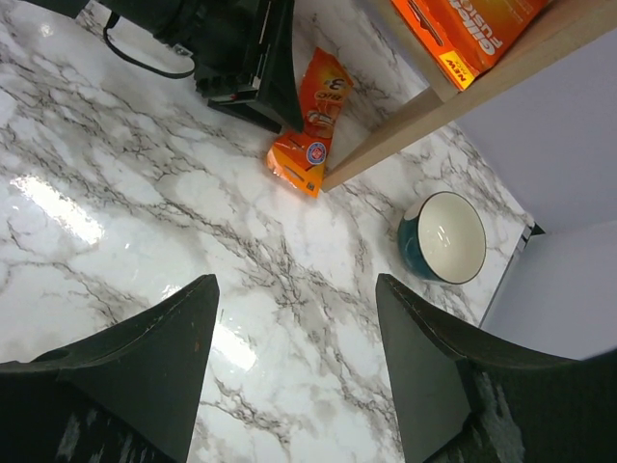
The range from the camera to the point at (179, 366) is 4.2 inches.
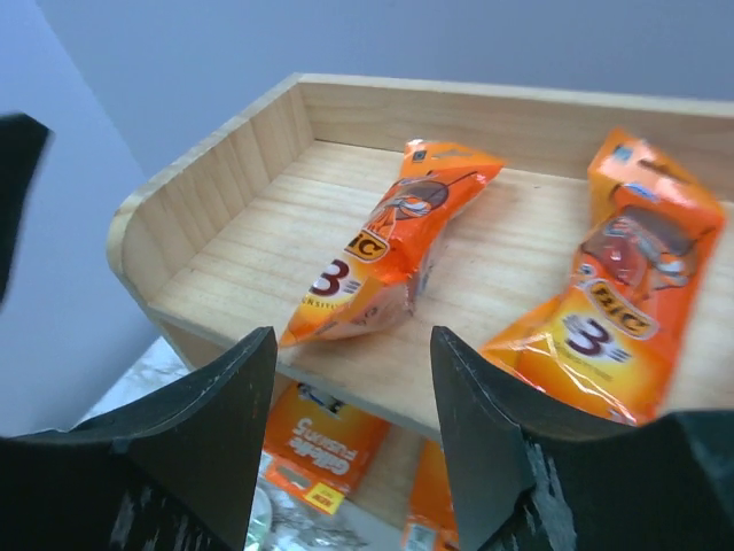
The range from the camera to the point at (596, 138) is 10.3 inches.
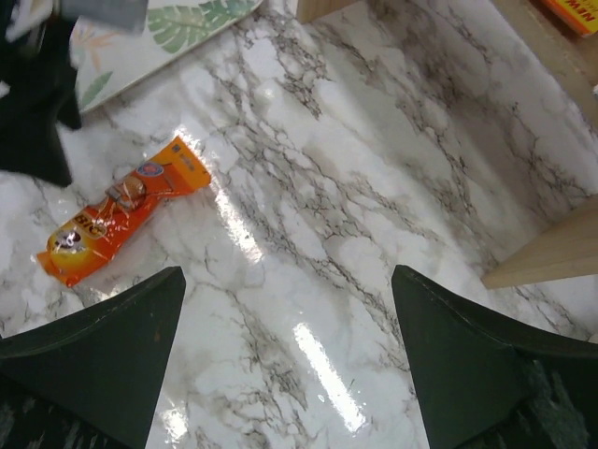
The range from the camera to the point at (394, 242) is 15.8 inches.
